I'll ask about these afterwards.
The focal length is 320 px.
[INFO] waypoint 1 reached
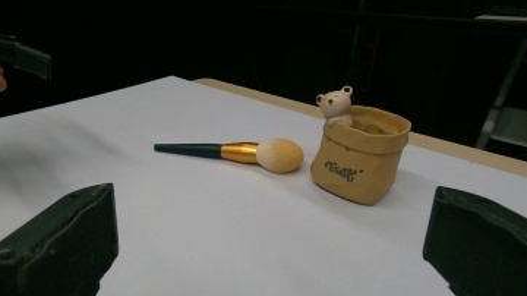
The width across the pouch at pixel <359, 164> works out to 7 centimetres.
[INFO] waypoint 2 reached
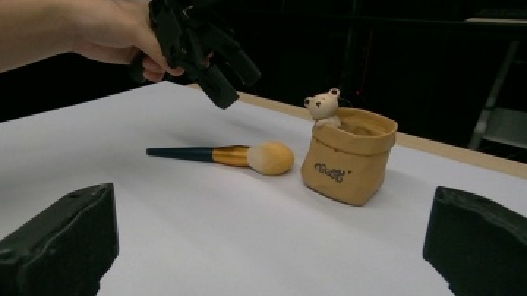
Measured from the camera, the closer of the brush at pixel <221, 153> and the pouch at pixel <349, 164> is the pouch.
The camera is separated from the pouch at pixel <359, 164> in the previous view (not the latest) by 29 centimetres.
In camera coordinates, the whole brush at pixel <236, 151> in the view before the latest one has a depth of 38 centimetres.
